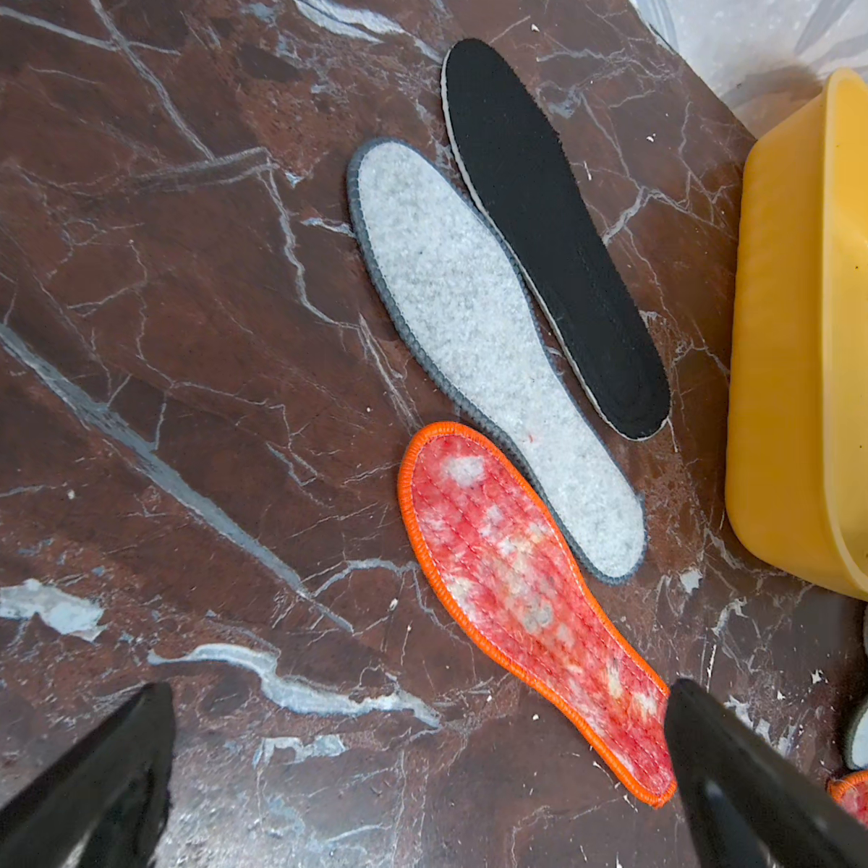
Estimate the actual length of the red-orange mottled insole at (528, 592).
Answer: 238 mm.
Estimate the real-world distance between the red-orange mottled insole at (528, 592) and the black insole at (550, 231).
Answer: 192 mm.
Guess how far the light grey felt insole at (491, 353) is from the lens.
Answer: 256 mm.
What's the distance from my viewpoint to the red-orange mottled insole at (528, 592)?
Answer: 248 mm.
